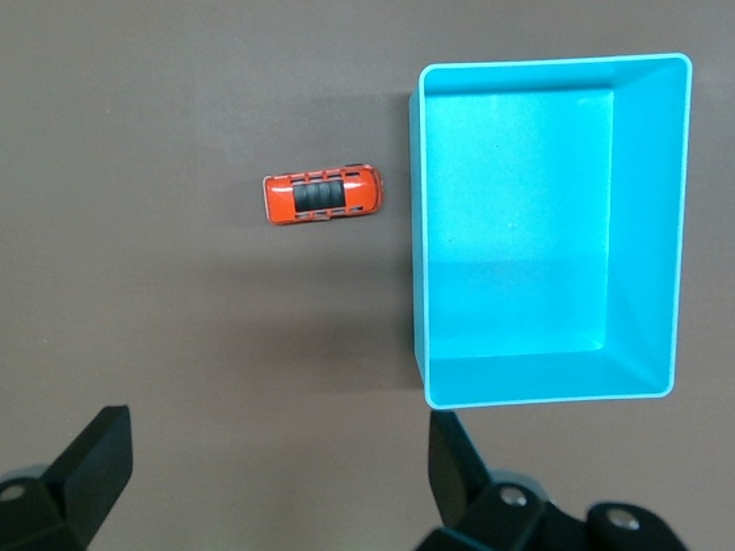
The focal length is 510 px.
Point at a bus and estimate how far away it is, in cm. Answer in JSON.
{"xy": [322, 196], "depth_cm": 50.3}
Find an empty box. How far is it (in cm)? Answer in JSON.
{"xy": [553, 63], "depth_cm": 43.4}
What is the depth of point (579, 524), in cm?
10.3
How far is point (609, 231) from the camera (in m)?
0.551
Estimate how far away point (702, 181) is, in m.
0.554
